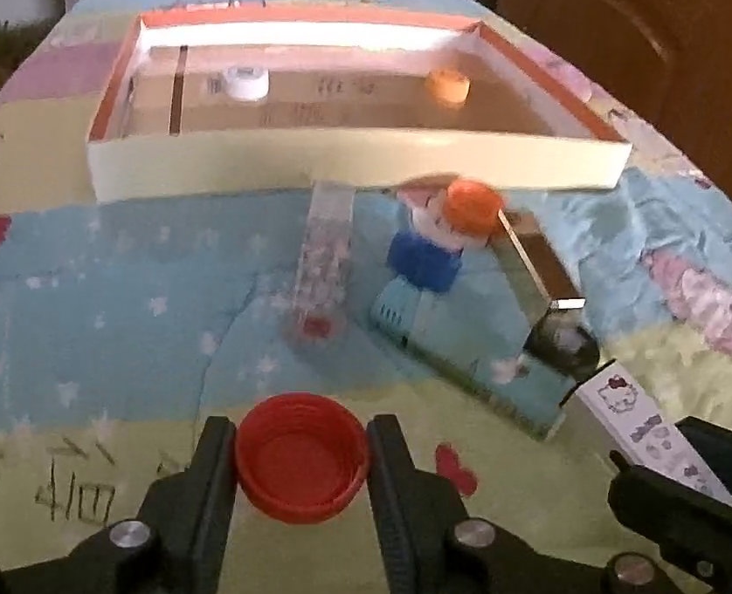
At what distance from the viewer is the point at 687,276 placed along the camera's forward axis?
10.10 inches

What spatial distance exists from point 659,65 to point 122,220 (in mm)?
790

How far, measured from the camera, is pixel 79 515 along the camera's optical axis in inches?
5.04

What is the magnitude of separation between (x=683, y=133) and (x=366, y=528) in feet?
2.462

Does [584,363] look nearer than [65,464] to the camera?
No

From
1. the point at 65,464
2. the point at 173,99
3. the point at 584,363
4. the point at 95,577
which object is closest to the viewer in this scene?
the point at 95,577

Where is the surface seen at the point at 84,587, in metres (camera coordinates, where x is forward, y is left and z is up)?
(0.061, 0.039, -0.043)

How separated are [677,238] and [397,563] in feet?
0.928

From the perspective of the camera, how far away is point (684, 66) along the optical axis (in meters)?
0.623

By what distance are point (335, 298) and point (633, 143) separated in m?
0.320

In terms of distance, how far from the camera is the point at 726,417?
0.190 m

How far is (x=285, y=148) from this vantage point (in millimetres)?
237

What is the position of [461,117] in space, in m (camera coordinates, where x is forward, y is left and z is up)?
(0.337, -0.065, 0.118)

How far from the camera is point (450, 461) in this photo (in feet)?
0.541

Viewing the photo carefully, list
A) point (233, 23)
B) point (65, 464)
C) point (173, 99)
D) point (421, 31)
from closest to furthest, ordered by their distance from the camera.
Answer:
1. point (65, 464)
2. point (173, 99)
3. point (233, 23)
4. point (421, 31)

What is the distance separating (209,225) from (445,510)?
17.6 centimetres

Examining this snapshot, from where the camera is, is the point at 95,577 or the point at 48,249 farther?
the point at 48,249

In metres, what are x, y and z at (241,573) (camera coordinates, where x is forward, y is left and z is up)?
(0.128, 0.032, -0.075)

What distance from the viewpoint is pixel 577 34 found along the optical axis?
865mm

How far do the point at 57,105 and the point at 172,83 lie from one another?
81 mm

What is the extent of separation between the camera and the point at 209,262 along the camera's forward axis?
0.696 feet

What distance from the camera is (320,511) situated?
0.103 meters

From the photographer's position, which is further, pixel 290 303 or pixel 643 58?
pixel 643 58
